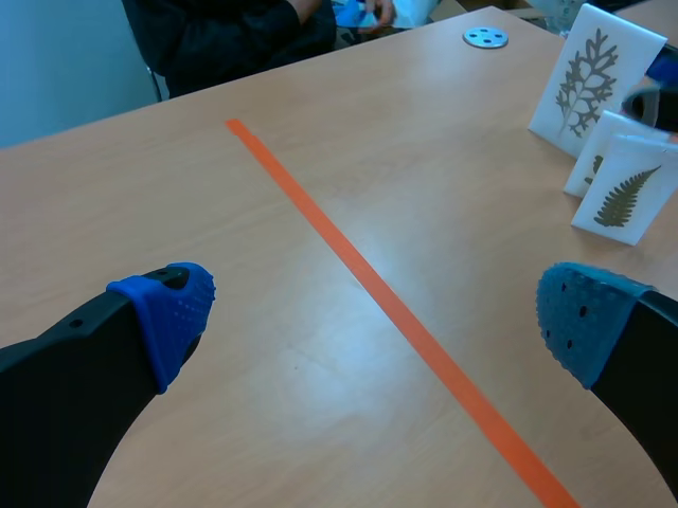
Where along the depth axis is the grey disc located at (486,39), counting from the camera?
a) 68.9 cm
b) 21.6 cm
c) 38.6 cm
a)

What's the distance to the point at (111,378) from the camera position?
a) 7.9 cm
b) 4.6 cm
a)

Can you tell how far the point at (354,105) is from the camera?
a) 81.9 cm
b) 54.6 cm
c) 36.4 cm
b)

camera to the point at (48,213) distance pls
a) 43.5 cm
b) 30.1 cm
a)

